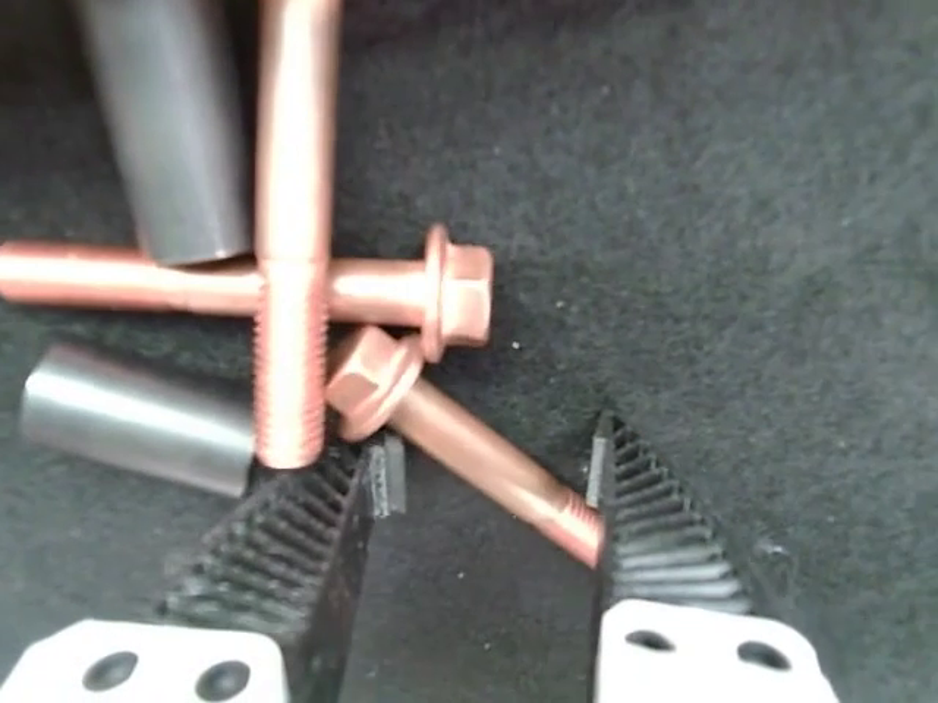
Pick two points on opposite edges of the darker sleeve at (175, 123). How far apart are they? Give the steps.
Physical size ≈ 2.0 cm
Opposite edges: (110, 140), (242, 106)
Size in pixels = sqrt((242 - 110)^2 + (140 - 106)^2) = 136 px
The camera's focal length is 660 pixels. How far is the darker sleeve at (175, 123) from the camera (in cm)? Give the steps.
Depth = focal length * physical size / size in pixels = 660 * 2.0 / 136 = 9.7 cm
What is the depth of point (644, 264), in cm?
12.0
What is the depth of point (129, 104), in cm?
9.5
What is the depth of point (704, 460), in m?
0.136
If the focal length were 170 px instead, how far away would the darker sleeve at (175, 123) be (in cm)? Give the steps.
Depth = focal length * physical size / size in pixels = 170 * 2.0 / 136 = 2.5 cm
